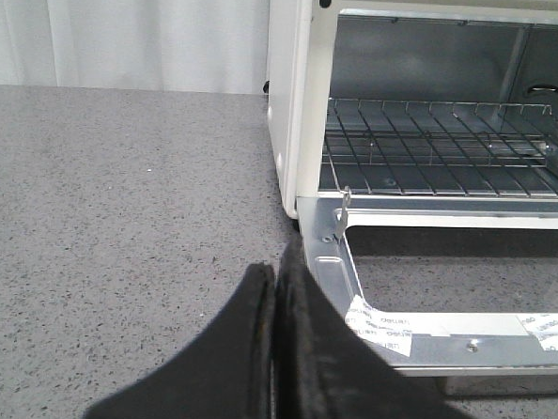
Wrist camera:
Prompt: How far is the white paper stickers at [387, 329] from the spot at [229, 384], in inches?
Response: 8.3

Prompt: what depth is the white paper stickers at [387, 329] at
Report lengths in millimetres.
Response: 261

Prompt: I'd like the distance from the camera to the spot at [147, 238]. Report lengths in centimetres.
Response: 38.3

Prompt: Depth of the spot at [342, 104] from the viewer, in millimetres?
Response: 552

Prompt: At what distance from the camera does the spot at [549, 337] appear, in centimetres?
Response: 26.5

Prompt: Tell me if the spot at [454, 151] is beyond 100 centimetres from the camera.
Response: No

